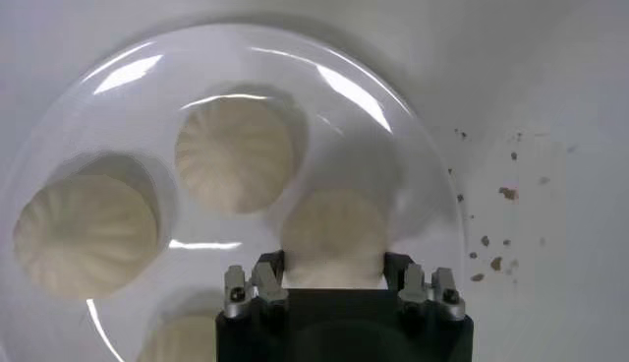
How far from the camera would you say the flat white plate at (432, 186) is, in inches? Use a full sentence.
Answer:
The flat white plate at (432, 186) appears at a camera distance of 9.4 inches.
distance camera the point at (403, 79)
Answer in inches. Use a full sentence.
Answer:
The point at (403, 79) has a depth from the camera of 9.9 inches.
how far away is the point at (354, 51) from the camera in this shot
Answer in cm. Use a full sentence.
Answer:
The camera is separated from the point at (354, 51) by 24.8 centimeters.
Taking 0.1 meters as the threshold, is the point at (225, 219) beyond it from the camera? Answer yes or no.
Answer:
Yes
